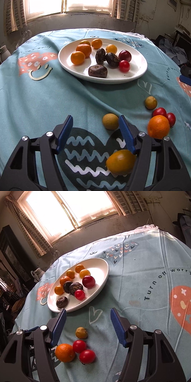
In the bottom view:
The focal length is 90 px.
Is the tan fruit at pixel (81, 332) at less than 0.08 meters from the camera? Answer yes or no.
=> No.
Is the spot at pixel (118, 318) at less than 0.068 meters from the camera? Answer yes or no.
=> No.
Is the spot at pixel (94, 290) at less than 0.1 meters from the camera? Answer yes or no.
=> No.
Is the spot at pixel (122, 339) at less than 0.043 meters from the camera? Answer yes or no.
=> No.
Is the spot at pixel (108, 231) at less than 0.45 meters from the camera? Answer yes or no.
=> No.
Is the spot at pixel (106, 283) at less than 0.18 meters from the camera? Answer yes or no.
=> No.
